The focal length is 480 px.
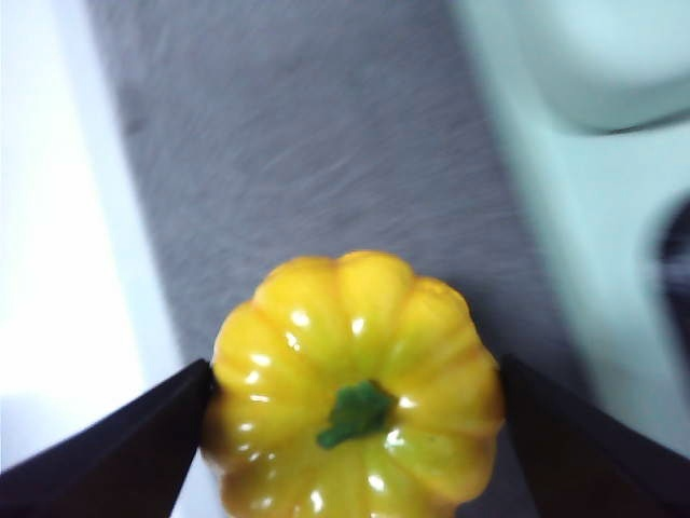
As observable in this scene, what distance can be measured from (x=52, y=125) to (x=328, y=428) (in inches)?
8.18

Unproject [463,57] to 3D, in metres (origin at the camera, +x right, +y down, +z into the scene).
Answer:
(0.049, -0.089, 0.218)

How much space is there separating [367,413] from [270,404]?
2.0cm

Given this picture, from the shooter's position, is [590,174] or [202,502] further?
[202,502]

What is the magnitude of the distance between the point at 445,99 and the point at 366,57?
41 millimetres

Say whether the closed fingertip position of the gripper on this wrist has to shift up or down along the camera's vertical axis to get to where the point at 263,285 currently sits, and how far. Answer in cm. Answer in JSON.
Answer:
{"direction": "up", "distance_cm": 2.3}

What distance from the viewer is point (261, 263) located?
0.210m

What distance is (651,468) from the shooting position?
0.073m

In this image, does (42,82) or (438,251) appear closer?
(438,251)

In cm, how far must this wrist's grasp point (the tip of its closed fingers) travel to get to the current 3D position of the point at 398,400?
2.4

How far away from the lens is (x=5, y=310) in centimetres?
21.3

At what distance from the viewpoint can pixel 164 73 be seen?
226mm

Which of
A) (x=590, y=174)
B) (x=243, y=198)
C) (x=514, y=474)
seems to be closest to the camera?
(x=590, y=174)

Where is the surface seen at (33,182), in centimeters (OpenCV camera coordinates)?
(-14.5, -3.4, 22.1)

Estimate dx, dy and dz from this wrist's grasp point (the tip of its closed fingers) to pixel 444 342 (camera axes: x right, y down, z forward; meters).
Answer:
(0.018, -0.011, -0.019)

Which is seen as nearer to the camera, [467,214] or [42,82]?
[467,214]

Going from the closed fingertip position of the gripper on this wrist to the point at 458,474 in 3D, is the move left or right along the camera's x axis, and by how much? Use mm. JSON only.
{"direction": "right", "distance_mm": 20}

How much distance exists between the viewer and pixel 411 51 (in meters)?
0.220

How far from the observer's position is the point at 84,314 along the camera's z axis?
21.1 cm

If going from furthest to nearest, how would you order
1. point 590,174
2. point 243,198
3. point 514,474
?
point 243,198 > point 514,474 > point 590,174

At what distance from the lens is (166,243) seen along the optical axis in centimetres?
21.4

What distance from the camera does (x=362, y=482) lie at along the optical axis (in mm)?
95

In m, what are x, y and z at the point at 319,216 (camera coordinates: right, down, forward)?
(-0.015, -0.018, 0.212)

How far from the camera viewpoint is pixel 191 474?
19.4 cm

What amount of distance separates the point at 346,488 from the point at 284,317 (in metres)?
0.036

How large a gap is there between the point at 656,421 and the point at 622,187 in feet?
0.228
